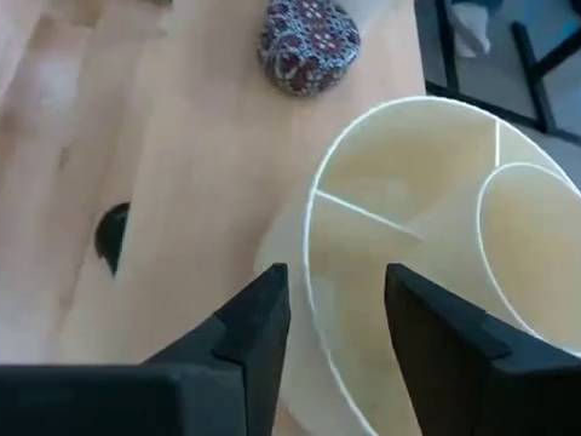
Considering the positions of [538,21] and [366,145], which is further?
[538,21]

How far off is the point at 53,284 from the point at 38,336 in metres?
0.038

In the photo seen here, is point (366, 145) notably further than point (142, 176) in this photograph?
No

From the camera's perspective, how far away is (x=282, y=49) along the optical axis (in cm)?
22.5

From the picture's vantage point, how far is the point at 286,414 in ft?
0.610

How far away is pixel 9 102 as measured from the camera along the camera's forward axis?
0.343 metres

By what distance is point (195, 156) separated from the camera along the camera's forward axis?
0.223m

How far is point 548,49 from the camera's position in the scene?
2.192m

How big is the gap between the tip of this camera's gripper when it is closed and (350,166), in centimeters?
9.3

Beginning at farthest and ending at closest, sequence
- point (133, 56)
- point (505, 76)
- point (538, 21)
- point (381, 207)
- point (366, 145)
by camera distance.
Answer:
1. point (538, 21)
2. point (505, 76)
3. point (133, 56)
4. point (381, 207)
5. point (366, 145)

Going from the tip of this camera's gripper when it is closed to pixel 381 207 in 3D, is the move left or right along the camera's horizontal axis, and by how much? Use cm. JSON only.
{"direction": "right", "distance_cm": 3.1}

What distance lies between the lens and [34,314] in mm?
295

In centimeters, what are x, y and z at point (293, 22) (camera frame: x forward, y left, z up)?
(22.9, -0.2, 11.4)

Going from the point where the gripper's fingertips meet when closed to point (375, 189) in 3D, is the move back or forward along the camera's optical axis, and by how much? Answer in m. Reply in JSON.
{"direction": "forward", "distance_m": 0.093}

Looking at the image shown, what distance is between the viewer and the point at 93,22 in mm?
398

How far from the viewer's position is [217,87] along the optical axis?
0.244 metres

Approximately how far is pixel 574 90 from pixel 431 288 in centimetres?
273.2

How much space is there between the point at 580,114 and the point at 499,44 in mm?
614

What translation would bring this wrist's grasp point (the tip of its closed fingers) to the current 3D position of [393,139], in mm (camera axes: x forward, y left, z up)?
(74, -33, 55)

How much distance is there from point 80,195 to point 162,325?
0.660 ft

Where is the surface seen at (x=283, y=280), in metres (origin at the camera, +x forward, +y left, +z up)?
(0.095, 0.001, -0.015)

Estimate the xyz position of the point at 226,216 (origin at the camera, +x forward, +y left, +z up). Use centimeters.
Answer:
(21.6, 3.4, 0.1)

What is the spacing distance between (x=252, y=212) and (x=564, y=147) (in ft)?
7.483

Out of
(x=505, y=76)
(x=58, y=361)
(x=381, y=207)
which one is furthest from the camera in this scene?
(x=505, y=76)

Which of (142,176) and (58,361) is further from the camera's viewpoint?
(58,361)

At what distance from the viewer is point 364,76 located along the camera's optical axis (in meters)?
0.293
